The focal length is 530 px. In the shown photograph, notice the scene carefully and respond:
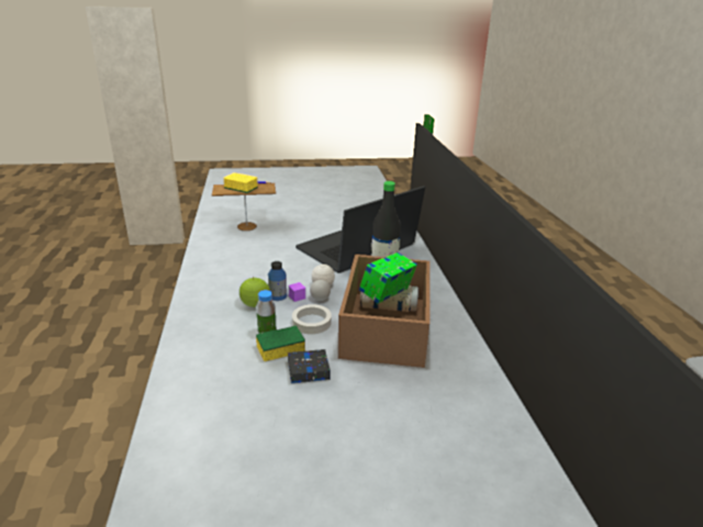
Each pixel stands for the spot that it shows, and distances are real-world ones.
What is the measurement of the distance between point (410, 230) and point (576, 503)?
988 millimetres

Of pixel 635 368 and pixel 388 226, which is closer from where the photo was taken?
pixel 635 368

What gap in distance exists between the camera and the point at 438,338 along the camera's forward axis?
1.30 m

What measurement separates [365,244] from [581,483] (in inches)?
32.84

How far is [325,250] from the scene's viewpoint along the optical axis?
1.69 metres

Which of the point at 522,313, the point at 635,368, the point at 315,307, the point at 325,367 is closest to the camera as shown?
the point at 635,368

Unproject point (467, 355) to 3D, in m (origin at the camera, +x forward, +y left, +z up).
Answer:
(1.250, -0.272, -0.215)

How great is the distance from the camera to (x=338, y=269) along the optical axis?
1.57 metres

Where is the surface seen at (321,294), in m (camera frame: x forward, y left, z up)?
(1.414, 0.080, -0.083)

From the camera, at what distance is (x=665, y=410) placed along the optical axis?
942mm

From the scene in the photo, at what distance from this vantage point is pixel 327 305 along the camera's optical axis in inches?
56.14

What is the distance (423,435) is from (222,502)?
1.264ft

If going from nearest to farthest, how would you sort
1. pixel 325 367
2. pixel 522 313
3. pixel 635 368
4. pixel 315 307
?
pixel 635 368 < pixel 325 367 < pixel 315 307 < pixel 522 313

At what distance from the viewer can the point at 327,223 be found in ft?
6.28

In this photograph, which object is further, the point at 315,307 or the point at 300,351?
the point at 315,307

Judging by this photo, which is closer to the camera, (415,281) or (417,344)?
(417,344)

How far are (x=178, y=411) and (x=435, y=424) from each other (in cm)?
51.3

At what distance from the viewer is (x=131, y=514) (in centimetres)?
85.7

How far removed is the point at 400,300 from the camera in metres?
1.36

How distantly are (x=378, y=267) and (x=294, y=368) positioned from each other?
311mm

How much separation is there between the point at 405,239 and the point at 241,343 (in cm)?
69.0

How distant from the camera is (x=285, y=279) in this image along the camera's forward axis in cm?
142.4

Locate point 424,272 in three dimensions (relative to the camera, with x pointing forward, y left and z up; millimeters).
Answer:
(1421, -195, -25)
